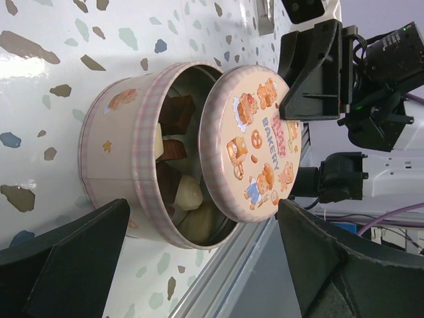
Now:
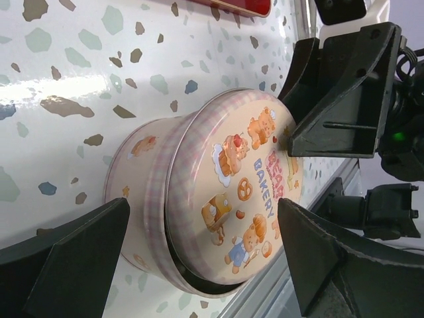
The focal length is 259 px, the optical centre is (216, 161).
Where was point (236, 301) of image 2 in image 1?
[210, 265]
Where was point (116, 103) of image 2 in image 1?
[83, 52]
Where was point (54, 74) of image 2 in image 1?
[9, 7]
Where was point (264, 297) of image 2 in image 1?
[234, 262]
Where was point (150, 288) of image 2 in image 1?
[128, 253]
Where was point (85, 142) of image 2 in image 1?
[51, 91]
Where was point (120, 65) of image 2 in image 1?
[86, 11]
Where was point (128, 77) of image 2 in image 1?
[95, 26]
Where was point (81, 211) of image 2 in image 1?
[51, 170]
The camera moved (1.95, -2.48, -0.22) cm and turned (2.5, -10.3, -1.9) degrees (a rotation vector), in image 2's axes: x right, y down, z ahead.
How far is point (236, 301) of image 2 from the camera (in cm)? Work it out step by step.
Same point in image 1: (210, 265)
Lens distortion: small
Without the rotation = (210, 265) rotated by (-2.5, 10.3, 1.9) degrees = (253, 280)
Parallax in y = 280 - 301 = -21 px
Pixels from centre = 280 - 161 = 119 px
Depth = (focal length * move down - pixels from centre * move ahead) / parallax = (259 * (-2.48) - 119 * (-0.22)) / (-21) = (-642.32 - (-26.18)) / (-21) = -616.14 / (-21) = 29.3 cm
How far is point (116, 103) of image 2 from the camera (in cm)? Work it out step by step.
Same point in image 1: (83, 52)
Lens distortion: small
Without the rotation = (83, 52) rotated by (-2.5, 10.3, 1.9) degrees = (142, 69)
Parallax in y = 69 - 103 = -34 px
Pixels from centre = 69 - 161 = -92 px
Depth = (focal length * move down - pixels from centre * move ahead) / parallax = (259 * (-2.48) - (-92) * (-0.22)) / (-34) = (-642.32 - 20.24) / (-34) = -662.56 / (-34) = 19.5 cm
